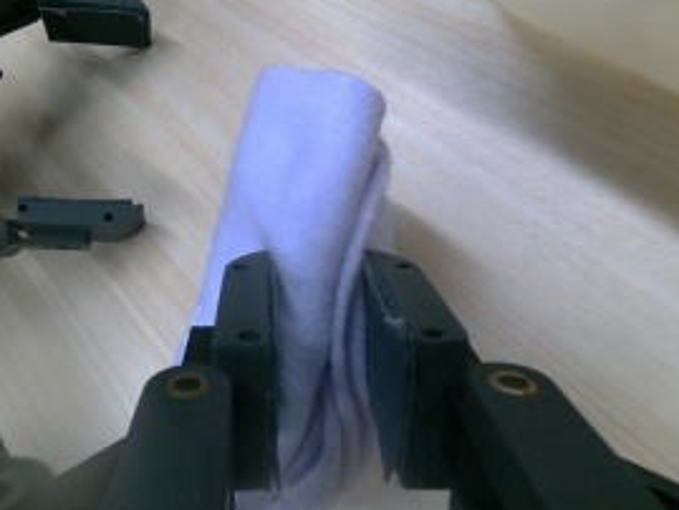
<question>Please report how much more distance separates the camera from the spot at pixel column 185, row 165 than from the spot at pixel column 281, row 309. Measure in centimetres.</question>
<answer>9.1</answer>
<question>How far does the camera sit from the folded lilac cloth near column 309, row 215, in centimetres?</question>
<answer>10.4</answer>
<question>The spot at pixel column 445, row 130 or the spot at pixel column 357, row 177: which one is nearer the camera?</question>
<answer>spot at pixel column 357, row 177</answer>
